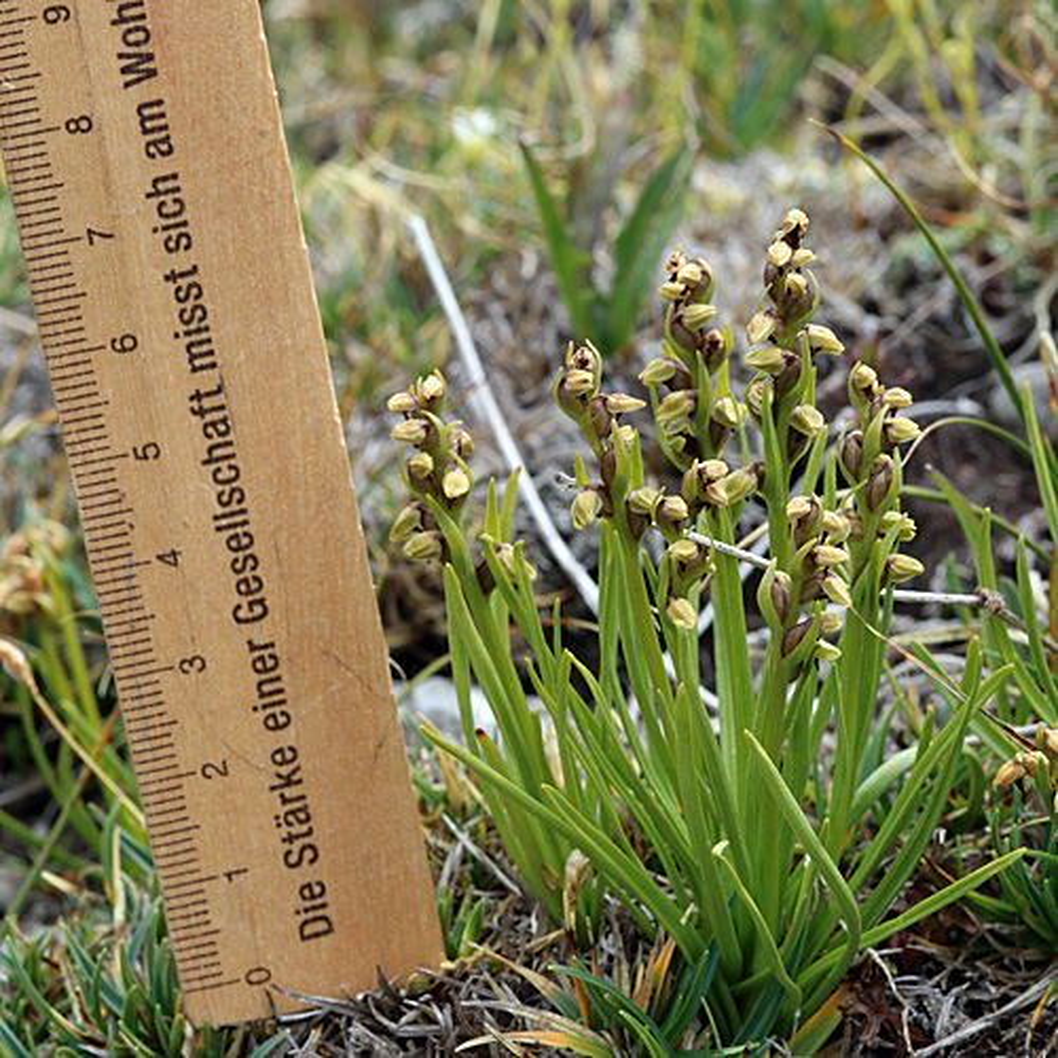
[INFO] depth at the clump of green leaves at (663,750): 16.5 cm
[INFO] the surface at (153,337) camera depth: 16.6 cm
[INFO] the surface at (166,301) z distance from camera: 16.5 cm
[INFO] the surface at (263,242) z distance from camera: 16.4 cm
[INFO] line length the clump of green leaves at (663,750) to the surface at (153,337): 6.3 cm
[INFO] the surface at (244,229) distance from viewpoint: 16.4 cm
